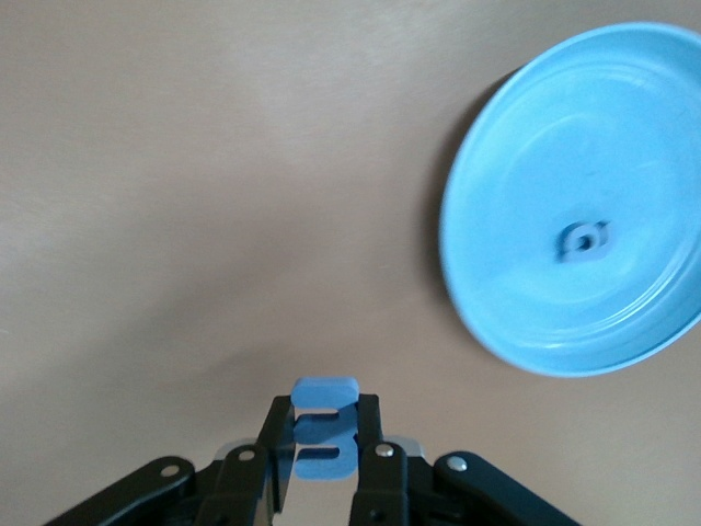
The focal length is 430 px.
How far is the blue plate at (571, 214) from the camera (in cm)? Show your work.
True size ≈ 19.1 cm
Edges: (570, 39), (570, 376)
Size in pixels = 376 − 39 = 337 px
Distance = focal length × true size ÷ size in pixels = 430 × 19.1 ÷ 337 = 24.4 cm
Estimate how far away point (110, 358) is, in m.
0.24
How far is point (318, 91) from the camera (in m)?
0.22
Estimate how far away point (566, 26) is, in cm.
23.0
